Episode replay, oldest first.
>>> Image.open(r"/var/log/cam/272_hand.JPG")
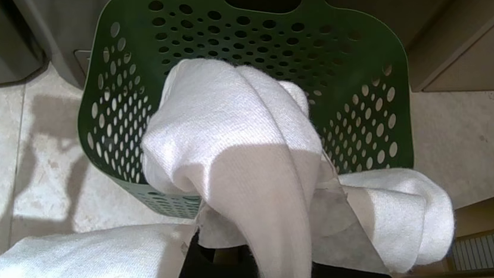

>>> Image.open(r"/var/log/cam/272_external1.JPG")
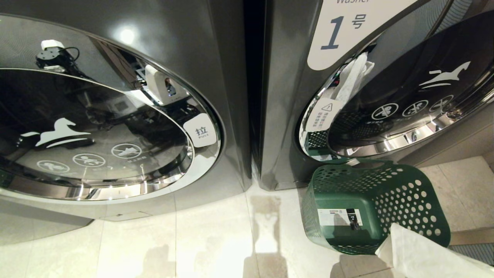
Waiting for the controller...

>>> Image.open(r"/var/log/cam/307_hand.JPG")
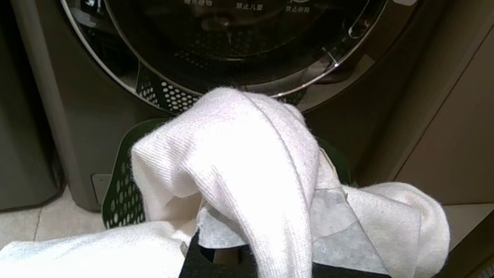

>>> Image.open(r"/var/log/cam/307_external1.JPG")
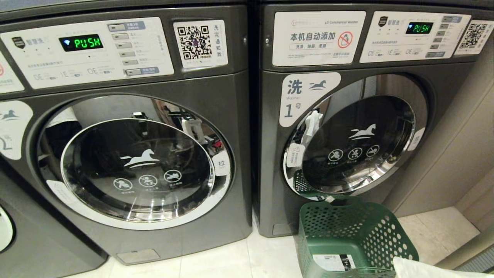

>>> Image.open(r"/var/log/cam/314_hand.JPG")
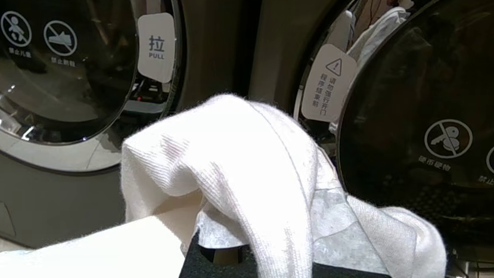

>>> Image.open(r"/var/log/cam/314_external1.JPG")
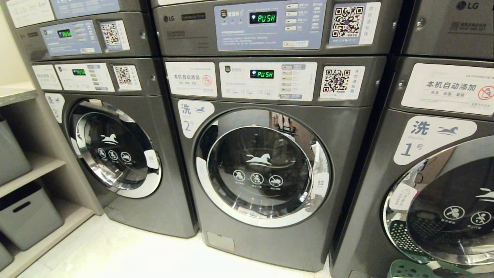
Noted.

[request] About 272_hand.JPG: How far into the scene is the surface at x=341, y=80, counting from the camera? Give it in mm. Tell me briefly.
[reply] Around 618 millimeters.
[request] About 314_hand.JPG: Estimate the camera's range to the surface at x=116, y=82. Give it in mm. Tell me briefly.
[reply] The surface at x=116, y=82 sits about 600 millimeters away.
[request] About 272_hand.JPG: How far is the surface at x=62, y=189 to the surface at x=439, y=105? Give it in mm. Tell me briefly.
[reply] Best guess: 777 millimeters.
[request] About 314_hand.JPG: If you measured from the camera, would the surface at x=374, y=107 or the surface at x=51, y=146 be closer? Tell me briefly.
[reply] The surface at x=374, y=107 is closer to the camera.
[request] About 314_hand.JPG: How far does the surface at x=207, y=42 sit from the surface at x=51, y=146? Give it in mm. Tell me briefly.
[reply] I'd say 356 millimeters.
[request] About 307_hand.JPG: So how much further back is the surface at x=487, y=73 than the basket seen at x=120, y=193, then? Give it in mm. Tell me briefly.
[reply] It's 107 millimeters deeper.
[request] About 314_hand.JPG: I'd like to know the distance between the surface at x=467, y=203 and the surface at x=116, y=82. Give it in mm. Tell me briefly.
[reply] It's about 530 millimeters.
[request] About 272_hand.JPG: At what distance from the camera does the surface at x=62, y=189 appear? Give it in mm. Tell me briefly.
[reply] Depth: 676 millimeters.
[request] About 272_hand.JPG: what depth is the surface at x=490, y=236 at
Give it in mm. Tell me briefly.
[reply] Estimated at 536 millimeters.
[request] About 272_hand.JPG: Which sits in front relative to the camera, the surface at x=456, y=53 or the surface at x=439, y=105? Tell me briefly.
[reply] It's the surface at x=456, y=53.
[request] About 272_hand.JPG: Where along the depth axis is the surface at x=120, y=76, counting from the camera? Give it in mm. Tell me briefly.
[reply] The depth is 533 millimeters.
